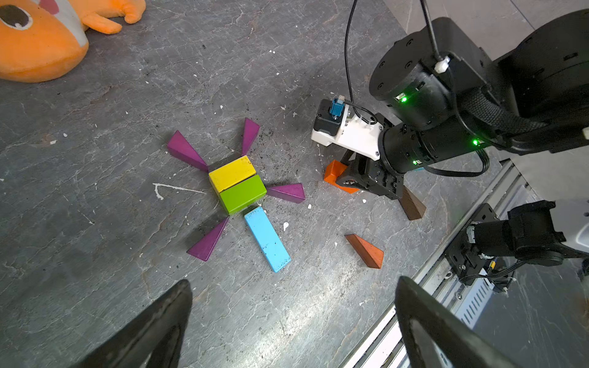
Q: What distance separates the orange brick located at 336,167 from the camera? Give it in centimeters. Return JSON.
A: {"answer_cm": 35.4}
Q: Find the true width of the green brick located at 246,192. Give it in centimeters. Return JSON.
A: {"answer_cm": 3.3}
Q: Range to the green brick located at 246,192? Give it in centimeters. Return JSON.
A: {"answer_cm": 28.7}
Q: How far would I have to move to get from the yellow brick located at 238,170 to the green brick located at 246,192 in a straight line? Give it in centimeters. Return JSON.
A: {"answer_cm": 3.2}
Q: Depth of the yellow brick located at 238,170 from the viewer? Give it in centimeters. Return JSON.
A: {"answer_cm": 29.4}
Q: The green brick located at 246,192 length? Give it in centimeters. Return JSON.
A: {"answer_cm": 6.1}
